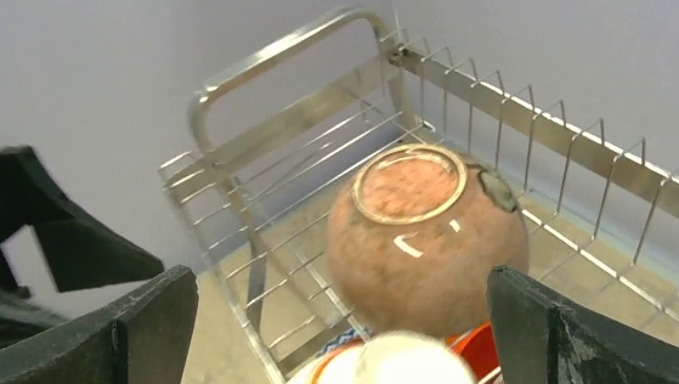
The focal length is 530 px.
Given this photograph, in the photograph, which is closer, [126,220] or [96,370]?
[96,370]

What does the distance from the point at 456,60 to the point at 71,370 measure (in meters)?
0.814

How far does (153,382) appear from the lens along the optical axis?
0.376 ft

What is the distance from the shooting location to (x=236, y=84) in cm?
42.9

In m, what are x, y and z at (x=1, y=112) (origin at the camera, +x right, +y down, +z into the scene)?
(-0.410, -0.096, 0.647)

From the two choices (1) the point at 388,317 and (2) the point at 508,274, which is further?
(1) the point at 388,317

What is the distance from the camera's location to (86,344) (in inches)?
3.45

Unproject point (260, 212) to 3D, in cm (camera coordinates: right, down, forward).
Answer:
(-13.8, 3.6, 92.6)

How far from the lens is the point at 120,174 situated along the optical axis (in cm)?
76.0

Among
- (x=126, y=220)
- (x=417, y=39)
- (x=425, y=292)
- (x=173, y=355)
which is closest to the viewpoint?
(x=173, y=355)

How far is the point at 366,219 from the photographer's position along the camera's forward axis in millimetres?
295

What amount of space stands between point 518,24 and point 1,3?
24.13 inches

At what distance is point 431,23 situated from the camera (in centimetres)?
83.5

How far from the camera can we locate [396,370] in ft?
0.668

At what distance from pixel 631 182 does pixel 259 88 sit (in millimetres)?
600

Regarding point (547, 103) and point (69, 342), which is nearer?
point (69, 342)

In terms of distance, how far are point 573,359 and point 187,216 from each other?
0.356 metres

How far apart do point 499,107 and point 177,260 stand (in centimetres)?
64.0

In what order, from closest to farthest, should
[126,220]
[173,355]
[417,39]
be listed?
[173,355]
[126,220]
[417,39]

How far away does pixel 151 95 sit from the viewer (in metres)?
0.734

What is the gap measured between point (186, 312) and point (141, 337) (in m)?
0.031

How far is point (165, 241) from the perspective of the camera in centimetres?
84.9

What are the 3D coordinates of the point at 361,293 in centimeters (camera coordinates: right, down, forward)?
(1.2, 5.7, 29.6)
